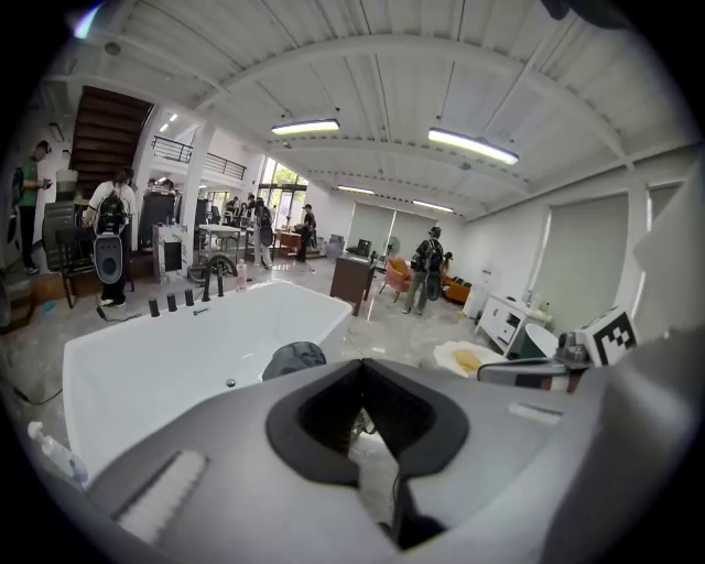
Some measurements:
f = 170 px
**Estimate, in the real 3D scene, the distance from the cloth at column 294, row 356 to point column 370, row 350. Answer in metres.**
My estimate is 1.239 m.

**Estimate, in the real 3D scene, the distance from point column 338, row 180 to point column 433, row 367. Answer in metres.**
My estimate is 5.185 m.

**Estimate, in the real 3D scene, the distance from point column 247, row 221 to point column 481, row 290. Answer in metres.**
My estimate is 5.803 m.

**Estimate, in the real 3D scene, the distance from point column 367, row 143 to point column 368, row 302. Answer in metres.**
My estimate is 2.832 m.

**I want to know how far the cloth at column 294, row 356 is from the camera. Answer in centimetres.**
Roughly 50.3 cm.

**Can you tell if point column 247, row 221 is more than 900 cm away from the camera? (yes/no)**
No.

